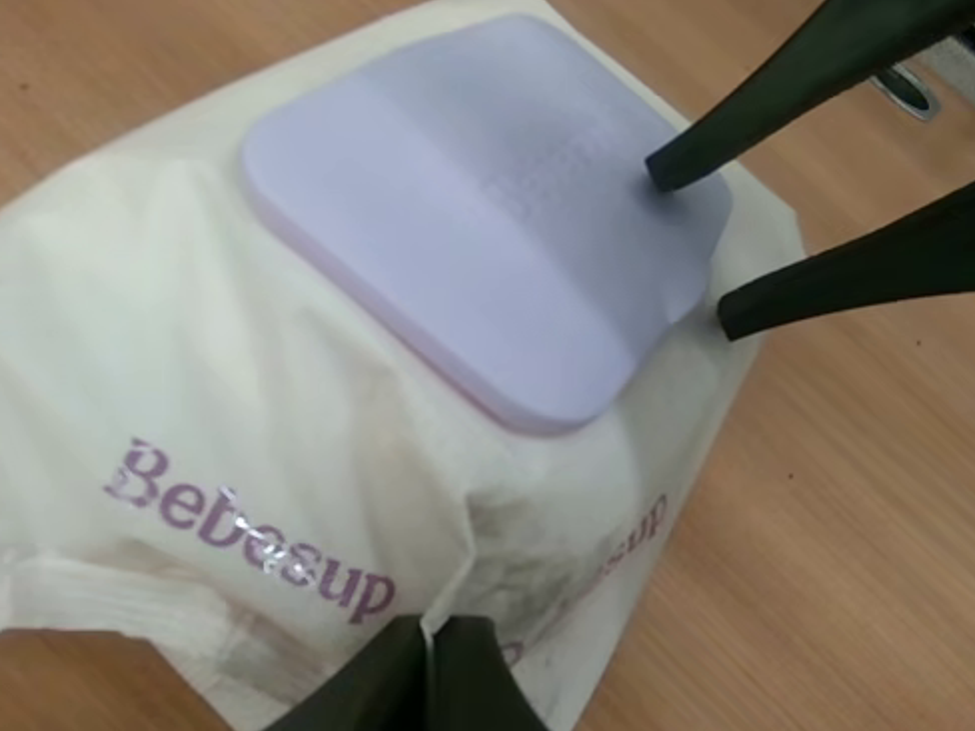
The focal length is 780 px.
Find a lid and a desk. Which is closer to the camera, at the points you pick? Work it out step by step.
Lid: at (472, 230), depth ≈ 13.6 cm
Desk: at (916, 628), depth ≈ 24.4 cm
Comparison: 13.6 < 24.4
Closer to the camera: lid
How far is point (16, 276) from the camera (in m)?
0.115
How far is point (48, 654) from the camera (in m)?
0.139
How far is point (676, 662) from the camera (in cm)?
19.9
